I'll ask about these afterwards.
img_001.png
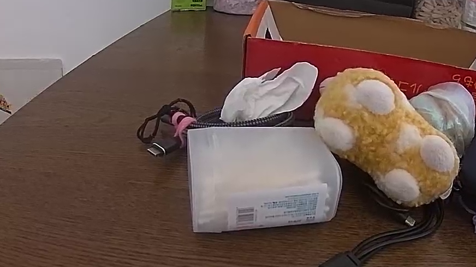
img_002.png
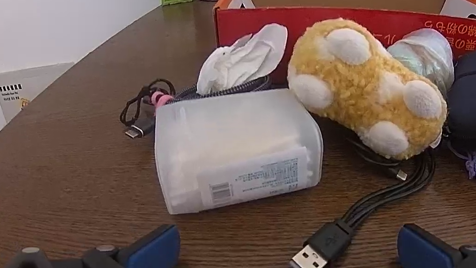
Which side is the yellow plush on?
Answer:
right
